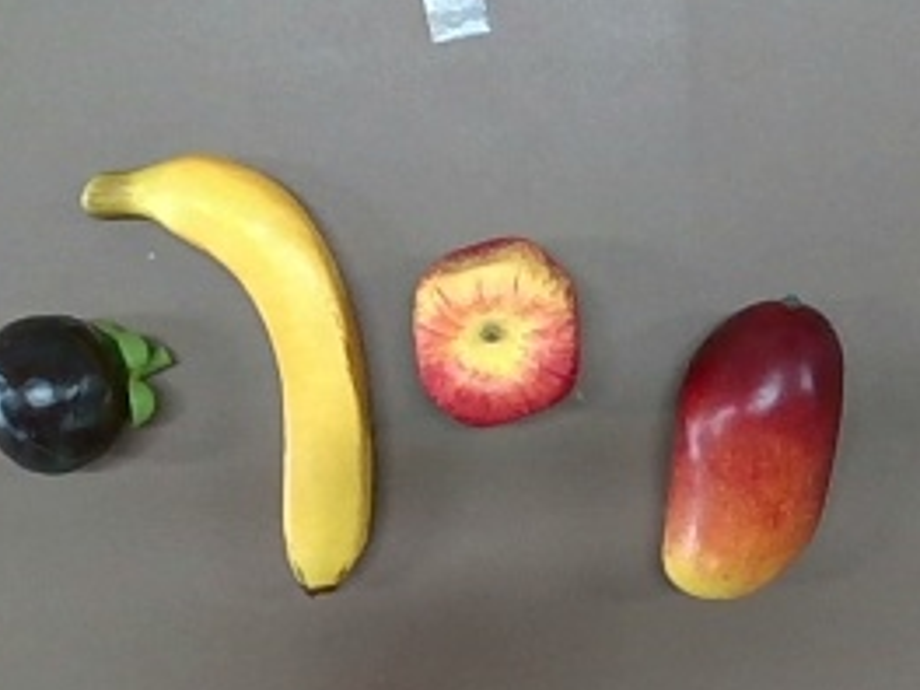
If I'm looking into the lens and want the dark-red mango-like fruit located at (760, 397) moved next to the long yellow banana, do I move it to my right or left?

Right

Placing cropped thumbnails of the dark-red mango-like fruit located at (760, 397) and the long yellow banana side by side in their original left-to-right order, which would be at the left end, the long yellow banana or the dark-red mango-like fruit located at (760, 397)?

The long yellow banana

